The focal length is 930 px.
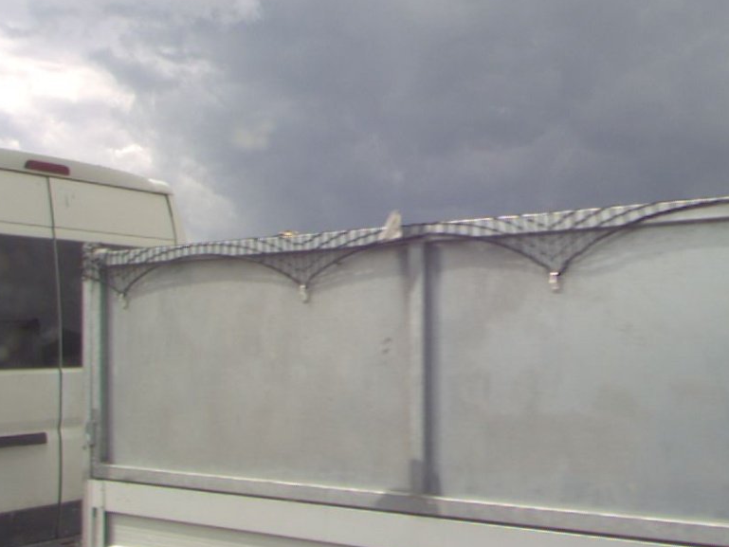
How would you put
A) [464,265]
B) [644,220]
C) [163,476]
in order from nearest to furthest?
[644,220] → [464,265] → [163,476]

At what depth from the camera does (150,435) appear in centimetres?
487

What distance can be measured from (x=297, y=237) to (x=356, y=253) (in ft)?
0.82

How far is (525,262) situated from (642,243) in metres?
0.33

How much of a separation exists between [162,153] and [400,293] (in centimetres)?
276

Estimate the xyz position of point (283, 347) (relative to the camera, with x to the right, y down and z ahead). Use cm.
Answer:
(-25, 23, 302)

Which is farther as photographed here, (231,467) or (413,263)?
(231,467)

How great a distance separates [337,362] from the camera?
286 cm

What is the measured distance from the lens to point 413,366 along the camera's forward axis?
8.79ft

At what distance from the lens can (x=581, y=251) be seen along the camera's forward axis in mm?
2351

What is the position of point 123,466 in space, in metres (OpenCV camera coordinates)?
(-1.17, 0.92, 4.74)

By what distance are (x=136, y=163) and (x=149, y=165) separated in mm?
106

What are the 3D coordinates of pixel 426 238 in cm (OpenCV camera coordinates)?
(18, -10, 266)

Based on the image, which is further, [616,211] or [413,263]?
[413,263]

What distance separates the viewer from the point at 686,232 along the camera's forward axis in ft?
7.16

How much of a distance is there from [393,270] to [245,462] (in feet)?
2.70

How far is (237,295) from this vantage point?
3137 mm

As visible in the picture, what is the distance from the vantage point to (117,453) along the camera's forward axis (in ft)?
15.6

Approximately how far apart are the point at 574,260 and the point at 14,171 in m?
2.97

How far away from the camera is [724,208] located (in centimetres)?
210

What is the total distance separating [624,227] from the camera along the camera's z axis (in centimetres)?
226

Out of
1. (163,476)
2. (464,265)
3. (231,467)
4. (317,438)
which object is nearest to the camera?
(464,265)
